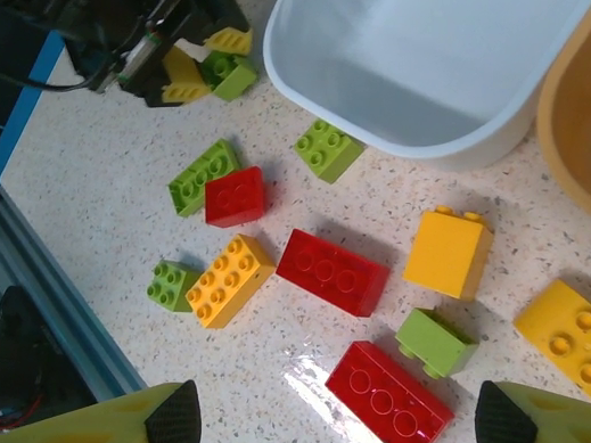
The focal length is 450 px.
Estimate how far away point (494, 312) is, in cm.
23.5
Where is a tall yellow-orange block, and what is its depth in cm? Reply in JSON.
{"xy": [449, 254], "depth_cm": 22.1}
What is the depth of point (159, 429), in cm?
7.4
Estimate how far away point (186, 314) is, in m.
0.345
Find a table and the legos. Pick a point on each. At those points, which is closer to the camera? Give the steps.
Table: at (101, 247), depth ≈ 41.3 cm
Legos: at (334, 272), depth ≈ 26.3 cm
Compare the depths: 26.3 < 41.3
Answer: legos
